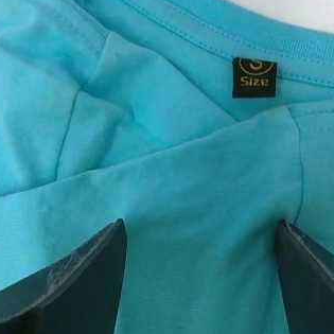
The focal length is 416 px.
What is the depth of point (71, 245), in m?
0.153
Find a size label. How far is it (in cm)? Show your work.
Location: (254, 77)
Endpoints: (233, 77), (276, 77)
Apparent size = 276 − 233 = 43 px
True size ≈ 1.6 cm
Depth = focal length × true size ÷ apparent size = 416 × 1.6 ÷ 43 = 15.5 cm
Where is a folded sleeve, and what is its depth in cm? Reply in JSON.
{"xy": [187, 188], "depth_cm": 15.2}
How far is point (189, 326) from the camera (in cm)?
14.8
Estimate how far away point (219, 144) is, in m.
0.152
